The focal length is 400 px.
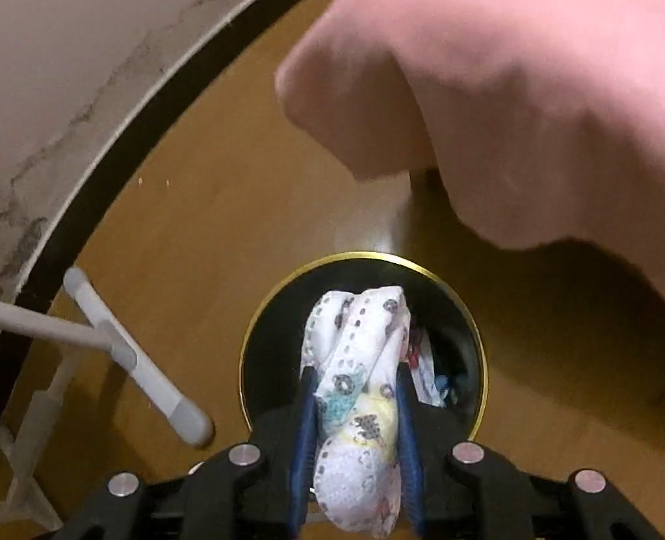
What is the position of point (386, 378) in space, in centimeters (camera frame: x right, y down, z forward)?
(1.6, 3.2, 11.3)

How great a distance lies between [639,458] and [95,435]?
1058 millimetres

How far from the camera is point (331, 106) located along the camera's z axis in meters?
0.353

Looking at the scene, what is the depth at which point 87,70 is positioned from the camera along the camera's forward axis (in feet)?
2.079

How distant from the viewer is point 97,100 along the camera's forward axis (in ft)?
2.282

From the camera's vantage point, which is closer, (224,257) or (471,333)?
(471,333)

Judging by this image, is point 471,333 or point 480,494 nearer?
point 480,494

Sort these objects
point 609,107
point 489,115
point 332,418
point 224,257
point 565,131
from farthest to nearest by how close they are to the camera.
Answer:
point 224,257
point 489,115
point 565,131
point 609,107
point 332,418

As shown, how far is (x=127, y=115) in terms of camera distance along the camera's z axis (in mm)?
786

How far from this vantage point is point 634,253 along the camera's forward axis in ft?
0.978

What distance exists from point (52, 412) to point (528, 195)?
0.824 meters

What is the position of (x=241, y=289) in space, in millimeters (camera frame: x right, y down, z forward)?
(-165, 35, 713)

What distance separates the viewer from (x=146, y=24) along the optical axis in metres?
0.677

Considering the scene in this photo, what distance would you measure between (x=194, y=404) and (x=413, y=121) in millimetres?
588

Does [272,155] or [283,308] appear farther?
[272,155]

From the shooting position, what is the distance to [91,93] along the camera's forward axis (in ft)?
2.217

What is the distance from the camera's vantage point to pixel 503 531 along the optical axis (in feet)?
0.174

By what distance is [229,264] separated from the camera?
73.4 cm

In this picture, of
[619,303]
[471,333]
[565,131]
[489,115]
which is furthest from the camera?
[619,303]

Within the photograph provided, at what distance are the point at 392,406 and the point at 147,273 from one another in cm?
78.3

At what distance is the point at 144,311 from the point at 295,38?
2.449ft

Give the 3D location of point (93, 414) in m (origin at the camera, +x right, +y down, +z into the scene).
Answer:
(-0.527, 0.307, 0.717)

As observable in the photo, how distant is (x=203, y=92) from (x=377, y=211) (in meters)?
0.570
